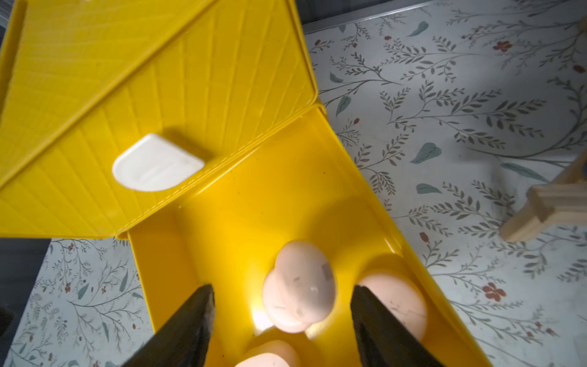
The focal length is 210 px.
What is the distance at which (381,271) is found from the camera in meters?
0.156

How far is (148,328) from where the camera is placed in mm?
312

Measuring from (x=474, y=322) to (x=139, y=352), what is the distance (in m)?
0.260

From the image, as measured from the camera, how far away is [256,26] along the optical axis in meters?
0.076

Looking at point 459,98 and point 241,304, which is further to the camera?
point 459,98

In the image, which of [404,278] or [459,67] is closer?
[404,278]

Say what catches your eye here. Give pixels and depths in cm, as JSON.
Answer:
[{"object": "pulled-out lowest yellow plastic drawer", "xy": [238, 216], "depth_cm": 20.6}]

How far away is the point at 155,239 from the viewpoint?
0.191 metres

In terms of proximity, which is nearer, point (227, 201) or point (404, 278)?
point (404, 278)

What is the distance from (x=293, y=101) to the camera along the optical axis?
114 millimetres

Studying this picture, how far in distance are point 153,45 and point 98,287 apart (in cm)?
48.2

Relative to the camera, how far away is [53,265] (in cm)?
44.5

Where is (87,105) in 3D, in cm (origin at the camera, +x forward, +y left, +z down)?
(7.4, 7.1, -2.5)

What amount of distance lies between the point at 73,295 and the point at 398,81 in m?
0.658

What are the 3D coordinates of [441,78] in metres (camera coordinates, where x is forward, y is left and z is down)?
(0.253, -0.195, -0.116)

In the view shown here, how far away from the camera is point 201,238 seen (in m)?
0.216

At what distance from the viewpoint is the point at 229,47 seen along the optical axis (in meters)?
0.078

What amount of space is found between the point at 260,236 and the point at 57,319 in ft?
1.622
